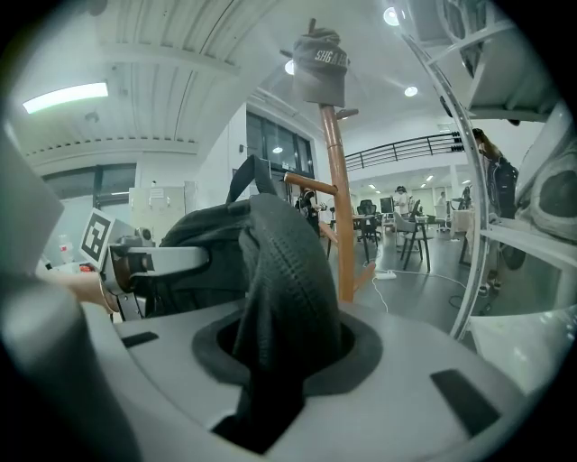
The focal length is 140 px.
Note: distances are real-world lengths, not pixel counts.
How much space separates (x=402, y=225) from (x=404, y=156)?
4627 millimetres

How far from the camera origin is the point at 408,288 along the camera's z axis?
1056 mm

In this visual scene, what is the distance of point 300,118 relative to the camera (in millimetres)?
4412

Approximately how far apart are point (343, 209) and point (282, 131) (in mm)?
5772

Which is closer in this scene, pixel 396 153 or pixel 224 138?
pixel 224 138

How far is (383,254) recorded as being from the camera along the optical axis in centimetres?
221.5

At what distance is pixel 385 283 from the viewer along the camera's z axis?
1260mm

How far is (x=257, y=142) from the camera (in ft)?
12.492

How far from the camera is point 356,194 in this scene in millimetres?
5320

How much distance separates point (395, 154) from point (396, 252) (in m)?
4.403

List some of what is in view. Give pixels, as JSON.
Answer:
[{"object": "bag", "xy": [283, 263]}]

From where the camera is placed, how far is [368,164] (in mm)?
4937

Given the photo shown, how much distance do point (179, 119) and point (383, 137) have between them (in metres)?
6.380

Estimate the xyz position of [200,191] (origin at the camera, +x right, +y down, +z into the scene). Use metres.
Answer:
(-1.746, -0.740, 2.417)

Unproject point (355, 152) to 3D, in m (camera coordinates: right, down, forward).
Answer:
(2.960, -3.278, 5.088)

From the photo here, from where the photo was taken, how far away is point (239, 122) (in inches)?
120.31

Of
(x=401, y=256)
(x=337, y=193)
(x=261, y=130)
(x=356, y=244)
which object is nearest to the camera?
(x=337, y=193)

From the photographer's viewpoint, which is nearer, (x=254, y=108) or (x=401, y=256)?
(x=401, y=256)
